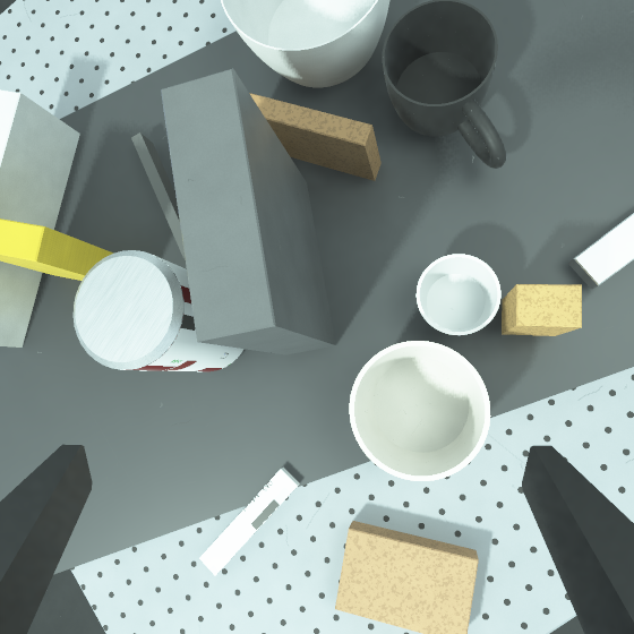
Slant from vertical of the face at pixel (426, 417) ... 90 deg
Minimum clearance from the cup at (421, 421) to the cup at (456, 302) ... 1 centimetre
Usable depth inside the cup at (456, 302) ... 4 centimetres
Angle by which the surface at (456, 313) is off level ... 0 deg
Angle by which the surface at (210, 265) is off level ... 0 deg
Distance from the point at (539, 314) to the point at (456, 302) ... 8 centimetres
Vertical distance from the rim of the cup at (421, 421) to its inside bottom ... 6 centimetres
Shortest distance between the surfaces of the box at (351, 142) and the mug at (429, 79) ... 3 centimetres
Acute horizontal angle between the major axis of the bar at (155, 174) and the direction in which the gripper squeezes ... 64 deg
